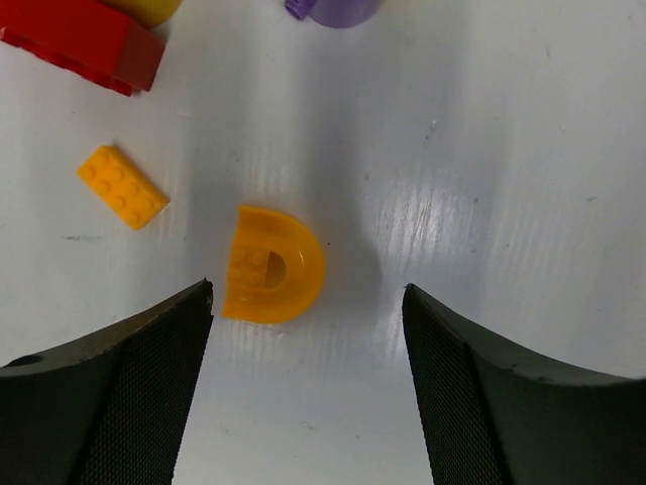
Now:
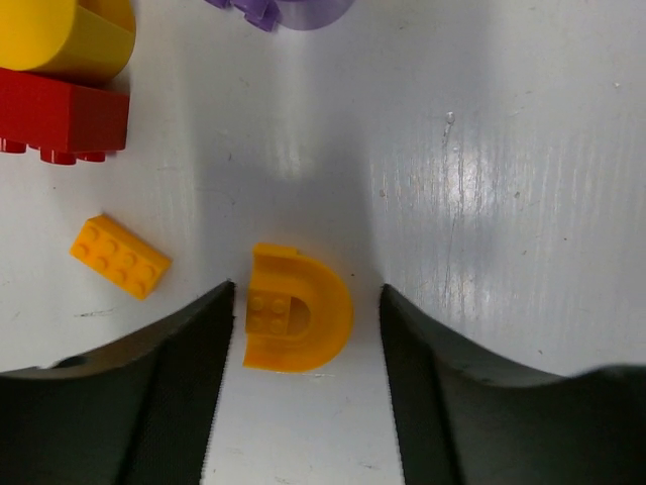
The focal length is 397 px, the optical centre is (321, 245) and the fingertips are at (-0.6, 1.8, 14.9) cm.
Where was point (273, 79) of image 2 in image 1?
[293, 61]
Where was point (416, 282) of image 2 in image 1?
[382, 258]
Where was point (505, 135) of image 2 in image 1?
[473, 150]
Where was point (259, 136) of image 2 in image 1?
[272, 107]
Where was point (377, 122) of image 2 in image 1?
[373, 117]
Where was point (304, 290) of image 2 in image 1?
[283, 247]
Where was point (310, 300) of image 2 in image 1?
[287, 257]
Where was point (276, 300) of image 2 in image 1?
[256, 253]
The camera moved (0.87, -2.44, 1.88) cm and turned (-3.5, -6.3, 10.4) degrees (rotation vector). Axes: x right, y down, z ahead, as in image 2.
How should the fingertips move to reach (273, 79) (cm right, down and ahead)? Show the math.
In image 1: (293, 61)
Lens distortion: small
With the camera's turn undone = (293, 61) rotated by (3.5, 6.3, -10.4) degrees = (301, 36)
Parallax in y = 36 − 79 = -43 px
Pixels from centre = 36 − 245 = -209 px
Depth = (focal length × move down − pixels from centre × move ahead) / parallax = (397 × (-2.44) − (-209) × 1.88) / (-43) = (-968.68 − (-392.92)) / (-43) = -575.76 / (-43) = 13.4 cm
Right of the camera = (x − centre x) × depth / focal length = (273 − 321) × 13.4 / 397 = -1.6 cm
Down from the camera = (y − centre y) × depth / focal length = (79 − 245) × 13.4 / 397 = -5.6 cm
From the fingertips = (right, down, depth) − fingertips = (-1.6, -5.6, 13.4) − (-0.6, 1.8, 14.9) = (-1.0, -7.4, -1.5) cm
If I closed now, would that point be between the fingertips? no
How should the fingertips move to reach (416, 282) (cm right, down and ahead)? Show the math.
In image 1: (382, 258)
Lens distortion: small
With the camera's turn undone = (382, 258) rotated by (3.5, 6.3, -10.4) degrees = (427, 218)
Parallax in y = 218 − 282 = -64 px
Pixels from centre = 218 − 245 = -27 px
Depth = (focal length × move down − pixels from centre × move ahead) / parallax = (397 × (-2.44) − (-27) × 1.88) / (-64) = (-968.68 − (-50.76)) / (-64) = -917.92 / (-64) = 14.3 cm
Right of the camera = (x − centre x) × depth / focal length = (416 − 321) × 14.3 / 397 = 3.4 cm
Down from the camera = (y − centre y) × depth / focal length = (282 − 245) × 14.3 / 397 = 1.3 cm
From the fingertips = (right, down, depth) − fingertips = (3.4, 1.3, 14.3) − (-0.6, 1.8, 14.9) = (4.0, -0.5, -0.6) cm
If I closed now, would that point be between the fingertips? maybe
